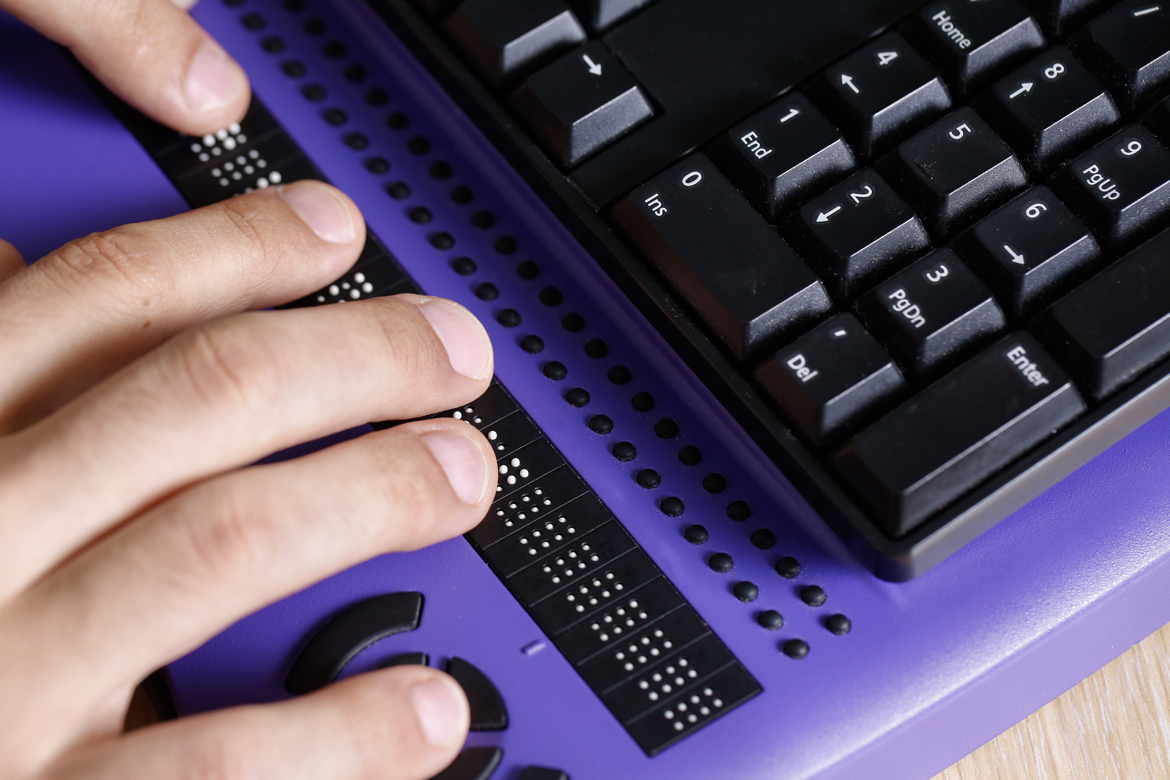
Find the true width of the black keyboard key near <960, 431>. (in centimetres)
around 1.7 cm
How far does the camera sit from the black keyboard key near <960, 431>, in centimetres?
around 25.1 cm
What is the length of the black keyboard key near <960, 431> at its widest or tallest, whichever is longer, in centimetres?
around 3.7 cm
